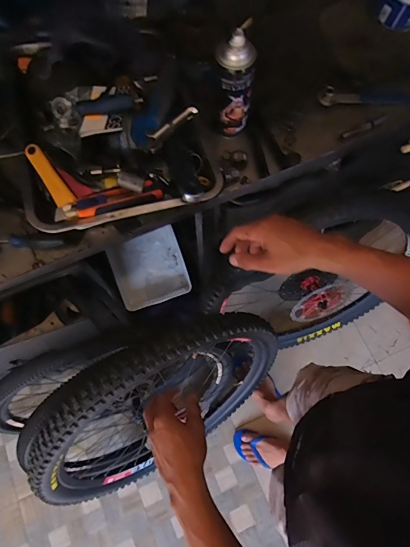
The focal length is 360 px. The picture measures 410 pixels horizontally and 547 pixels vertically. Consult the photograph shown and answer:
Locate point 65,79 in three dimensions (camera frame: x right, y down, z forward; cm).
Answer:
(-21.7, -30.0, 55.6)

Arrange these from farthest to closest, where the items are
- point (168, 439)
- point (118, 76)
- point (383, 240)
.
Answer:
point (383, 240) → point (118, 76) → point (168, 439)

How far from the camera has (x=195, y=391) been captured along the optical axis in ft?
3.838

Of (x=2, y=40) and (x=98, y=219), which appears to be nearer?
(x=98, y=219)

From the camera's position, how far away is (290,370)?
1353mm

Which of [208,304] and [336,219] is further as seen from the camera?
[208,304]

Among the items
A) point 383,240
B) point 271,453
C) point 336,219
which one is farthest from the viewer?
point 271,453

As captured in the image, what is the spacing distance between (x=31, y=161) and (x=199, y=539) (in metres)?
0.537

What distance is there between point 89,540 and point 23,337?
883 millimetres

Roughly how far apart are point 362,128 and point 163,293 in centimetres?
87.5

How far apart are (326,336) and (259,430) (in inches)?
16.85

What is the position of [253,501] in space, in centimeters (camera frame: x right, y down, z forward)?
(16.9, 80.1, 126.0)

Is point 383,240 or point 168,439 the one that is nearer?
point 168,439

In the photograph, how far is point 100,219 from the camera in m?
0.508

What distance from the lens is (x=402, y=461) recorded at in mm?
305

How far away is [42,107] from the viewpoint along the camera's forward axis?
0.599 m

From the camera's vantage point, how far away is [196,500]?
0.431 m

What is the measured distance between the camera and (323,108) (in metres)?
0.687

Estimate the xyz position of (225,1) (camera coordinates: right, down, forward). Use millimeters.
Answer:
(38, -511, 675)

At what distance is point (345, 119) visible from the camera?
2.223 ft

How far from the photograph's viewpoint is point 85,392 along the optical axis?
70.7cm

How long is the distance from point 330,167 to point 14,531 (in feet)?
4.947

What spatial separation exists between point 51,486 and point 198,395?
493mm
